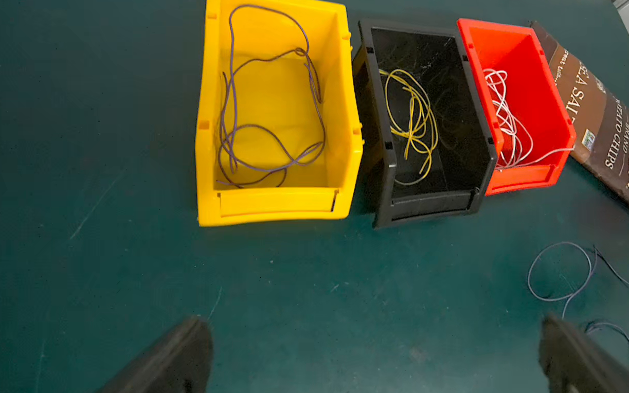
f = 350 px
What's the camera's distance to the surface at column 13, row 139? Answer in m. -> The estimated depth of the surface at column 13, row 139 from the camera is 0.299 m.
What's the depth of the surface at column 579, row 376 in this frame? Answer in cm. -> In camera coordinates, the surface at column 579, row 376 has a depth of 7.6 cm.
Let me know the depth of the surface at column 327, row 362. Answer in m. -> The camera is separated from the surface at column 327, row 362 by 0.308 m.
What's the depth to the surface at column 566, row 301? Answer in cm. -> In camera coordinates, the surface at column 566, row 301 has a depth of 37.3 cm.
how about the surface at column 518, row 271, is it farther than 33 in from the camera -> No.
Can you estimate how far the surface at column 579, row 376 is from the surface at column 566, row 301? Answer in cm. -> The estimated distance from the surface at column 579, row 376 to the surface at column 566, row 301 is 38.2 cm.
